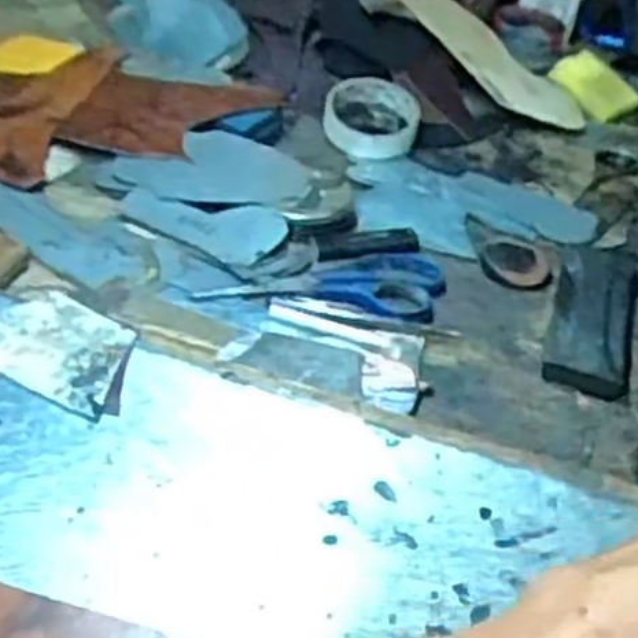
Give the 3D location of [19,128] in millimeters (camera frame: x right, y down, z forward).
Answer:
(-248, -158, 821)

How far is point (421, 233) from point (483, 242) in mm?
48

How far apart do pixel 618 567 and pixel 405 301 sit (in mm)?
384

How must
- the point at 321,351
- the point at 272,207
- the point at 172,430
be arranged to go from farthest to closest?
the point at 272,207, the point at 321,351, the point at 172,430

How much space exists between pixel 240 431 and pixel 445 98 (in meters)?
0.533

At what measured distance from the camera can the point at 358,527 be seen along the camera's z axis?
50.0 cm

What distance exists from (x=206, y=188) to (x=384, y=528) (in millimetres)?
355

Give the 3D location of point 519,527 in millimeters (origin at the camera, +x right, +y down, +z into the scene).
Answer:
(103, 107, 501)

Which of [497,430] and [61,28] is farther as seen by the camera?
[61,28]

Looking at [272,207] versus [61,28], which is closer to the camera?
[272,207]

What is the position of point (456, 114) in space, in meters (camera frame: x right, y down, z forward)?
(0.131, -0.195, 0.958)

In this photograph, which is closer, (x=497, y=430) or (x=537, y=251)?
(x=497, y=430)

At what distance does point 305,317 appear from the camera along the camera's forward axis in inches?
26.27

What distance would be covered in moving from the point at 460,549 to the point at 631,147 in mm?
591

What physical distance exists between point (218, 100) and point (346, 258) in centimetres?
22.9

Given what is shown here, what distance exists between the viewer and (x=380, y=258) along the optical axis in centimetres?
72.5

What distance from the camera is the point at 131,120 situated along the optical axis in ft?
2.762

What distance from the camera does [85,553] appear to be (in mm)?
476

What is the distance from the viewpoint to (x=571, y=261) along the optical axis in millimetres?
755

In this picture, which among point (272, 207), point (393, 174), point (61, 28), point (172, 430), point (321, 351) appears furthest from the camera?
point (61, 28)

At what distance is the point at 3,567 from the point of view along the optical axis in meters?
0.464

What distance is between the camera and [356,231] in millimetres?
745

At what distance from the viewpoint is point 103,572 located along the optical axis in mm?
469
